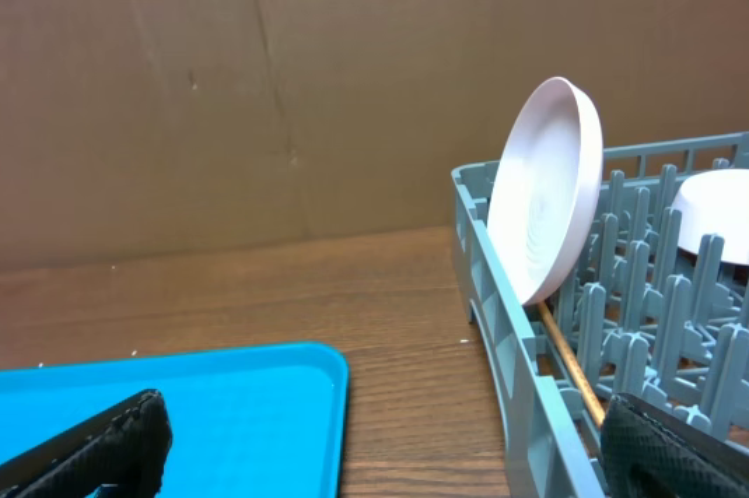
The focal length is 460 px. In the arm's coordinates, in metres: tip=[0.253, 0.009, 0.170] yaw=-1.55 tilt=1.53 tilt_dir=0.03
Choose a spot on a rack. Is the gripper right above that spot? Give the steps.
Rack: pixel (528, 378)
Where the gripper would land: below the picture
Gap right in the picture: about 0.058 m
Gap up in the picture: about 0.100 m
Picture right, in the arm's axes = (cos(yaw), sin(yaw)) = (cos(-1.55), sin(-1.55)) = (0.021, -1.000)
Picture up, in the arm's axes = (-sin(yaw), cos(yaw)) = (1.000, 0.021)
Move = gap right * picture right + gap up * picture up = 0.058 * (0.021, -1.000) + 0.100 * (1.000, 0.021) = (0.101, -0.056) m
New position = tip + move = (0.253, 0.009) + (0.101, -0.056) = (0.354, -0.047) m
Length of the move = sqrt(0.101^2 + (-0.056)^2) = 0.115 m
Lined up (within 0.02 m)? 0.115 >= 0.02, so no
